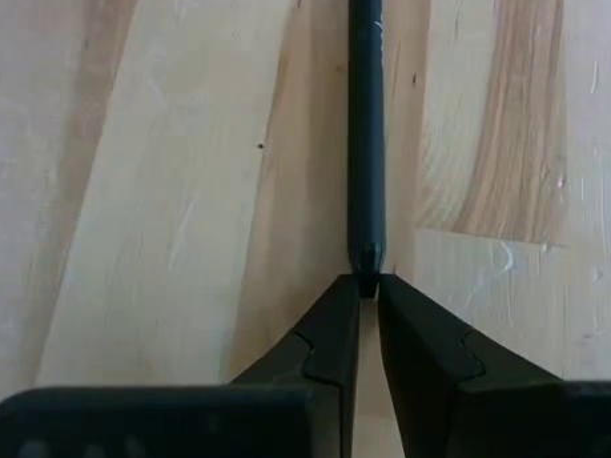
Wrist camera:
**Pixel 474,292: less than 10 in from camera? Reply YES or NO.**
YES

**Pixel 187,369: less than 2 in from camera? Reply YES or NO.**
NO

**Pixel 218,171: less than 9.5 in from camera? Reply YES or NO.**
YES

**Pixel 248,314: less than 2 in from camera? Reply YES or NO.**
NO

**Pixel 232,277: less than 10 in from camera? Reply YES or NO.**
YES

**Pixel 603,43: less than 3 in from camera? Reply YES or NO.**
NO

